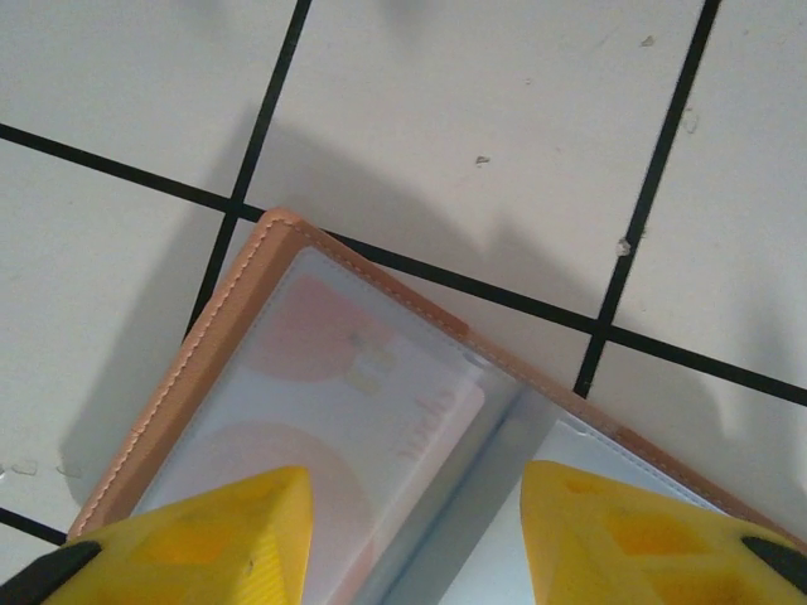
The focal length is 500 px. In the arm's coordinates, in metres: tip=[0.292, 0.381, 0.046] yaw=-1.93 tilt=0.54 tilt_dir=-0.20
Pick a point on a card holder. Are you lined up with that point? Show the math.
Card holder: pixel (353, 403)
Going straight down, the gripper lands at: (425, 453)
Offset right in the image ~ -0.018 m
Offset up in the image ~ 0.012 m
Image right, in the arm's axes = (cos(yaw), sin(yaw)) = (cos(-1.93), sin(-1.93)) = (-0.352, -0.936)
Image up, in the arm's axes = (-sin(yaw), cos(yaw)) = (0.936, -0.352)
Move = offset right * image right + offset up * image up = -0.018 * (-0.352, -0.936) + 0.012 * (0.936, -0.352) = (0.018, 0.013) m
Target = tip + move = (0.292, 0.381) + (0.018, 0.013) = (0.310, 0.394) m
Distance to move = sqrt(0.018**2 + 0.013**2) = 0.022 m
Lined up (within 0.02 m)? 0.022 >= 0.02, so no
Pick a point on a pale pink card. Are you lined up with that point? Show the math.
Pale pink card: pixel (378, 378)
Going straight down, the gripper lands at: (425, 453)
Offset right in the image ~ -0.011 m
Offset up in the image ~ 0.019 m
Image right, in the arm's axes = (cos(yaw), sin(yaw)) = (cos(-1.93), sin(-1.93)) = (-0.352, -0.936)
Image up, in the arm's axes = (-sin(yaw), cos(yaw)) = (0.936, -0.352)
Move = offset right * image right + offset up * image up = -0.011 * (-0.352, -0.936) + 0.019 * (0.936, -0.352) = (0.022, 0.004) m
Target = tip + move = (0.292, 0.381) + (0.022, 0.004) = (0.314, 0.385) m
Distance to move = sqrt(0.022**2 + 0.004**2) = 0.022 m
Lined up (within 0.02 m)? 0.022 >= 0.02, so no
